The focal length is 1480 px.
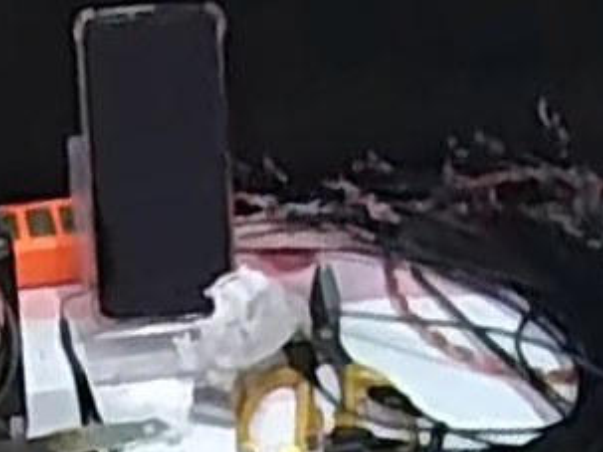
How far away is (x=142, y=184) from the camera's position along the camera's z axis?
2.560 ft

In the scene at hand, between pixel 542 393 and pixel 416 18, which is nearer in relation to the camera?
pixel 542 393

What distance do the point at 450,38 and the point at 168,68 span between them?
0.647ft

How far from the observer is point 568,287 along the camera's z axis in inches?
32.83

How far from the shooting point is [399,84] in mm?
896

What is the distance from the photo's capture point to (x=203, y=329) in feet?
2.459

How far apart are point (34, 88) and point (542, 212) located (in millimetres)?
303

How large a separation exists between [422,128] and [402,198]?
0.142 ft

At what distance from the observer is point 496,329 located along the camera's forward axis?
0.812 m

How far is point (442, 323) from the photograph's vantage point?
2.686ft

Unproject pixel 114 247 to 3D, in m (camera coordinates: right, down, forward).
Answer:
(-0.099, 0.011, 0.782)

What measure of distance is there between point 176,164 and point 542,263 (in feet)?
0.717

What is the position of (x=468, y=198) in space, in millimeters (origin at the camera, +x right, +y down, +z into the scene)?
(99, -16, 902)

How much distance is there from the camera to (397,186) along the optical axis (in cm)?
90.6

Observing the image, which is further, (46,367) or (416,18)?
(416,18)

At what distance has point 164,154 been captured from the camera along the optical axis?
0.781 meters

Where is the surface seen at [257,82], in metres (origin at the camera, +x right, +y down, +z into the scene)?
(-0.026, -0.084, 0.879)

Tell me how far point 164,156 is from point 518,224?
0.223 m

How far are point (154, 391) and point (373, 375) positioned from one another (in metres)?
0.112

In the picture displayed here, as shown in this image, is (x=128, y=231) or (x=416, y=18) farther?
(x=416, y=18)

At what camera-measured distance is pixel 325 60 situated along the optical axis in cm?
88.6
